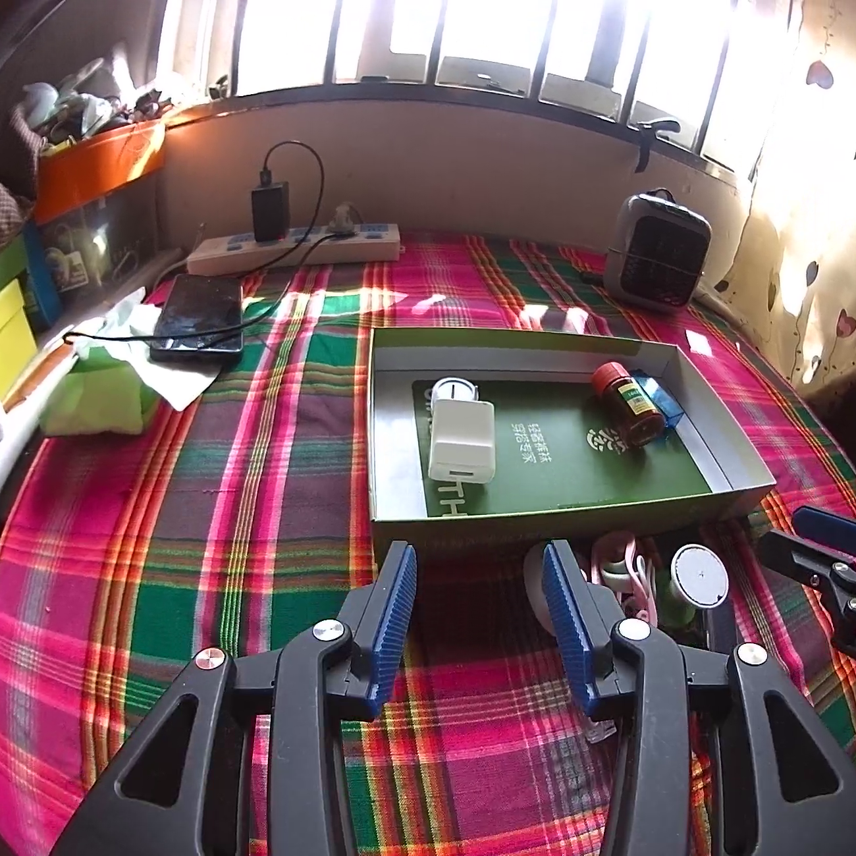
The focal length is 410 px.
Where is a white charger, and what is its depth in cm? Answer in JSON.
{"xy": [464, 423], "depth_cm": 21.2}
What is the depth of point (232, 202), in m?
0.420
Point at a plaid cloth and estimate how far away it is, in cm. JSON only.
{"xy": [219, 527], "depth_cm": 17.5}
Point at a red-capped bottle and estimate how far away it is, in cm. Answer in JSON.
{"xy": [636, 417], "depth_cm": 23.8}
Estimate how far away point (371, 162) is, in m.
0.434
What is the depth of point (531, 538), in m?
0.180
